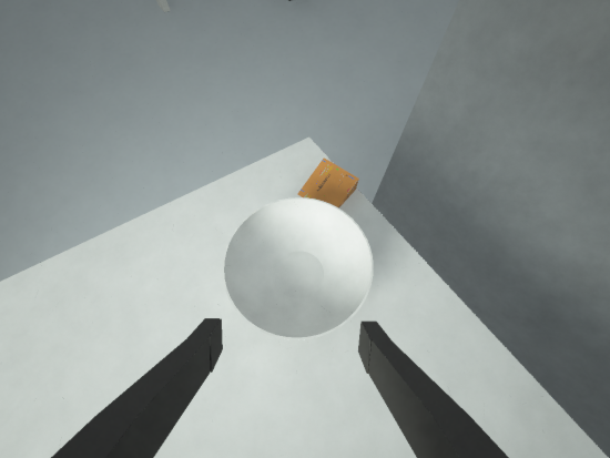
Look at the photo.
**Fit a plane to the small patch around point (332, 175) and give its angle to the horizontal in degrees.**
21

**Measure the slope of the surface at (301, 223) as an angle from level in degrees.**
41

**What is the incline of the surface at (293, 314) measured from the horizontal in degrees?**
30

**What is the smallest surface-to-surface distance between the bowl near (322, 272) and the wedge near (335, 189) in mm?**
41

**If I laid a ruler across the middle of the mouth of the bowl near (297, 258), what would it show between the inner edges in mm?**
182

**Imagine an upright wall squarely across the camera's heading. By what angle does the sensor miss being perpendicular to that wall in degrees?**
29

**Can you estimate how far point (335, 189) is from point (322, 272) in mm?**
145

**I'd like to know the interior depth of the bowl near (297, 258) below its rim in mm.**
60

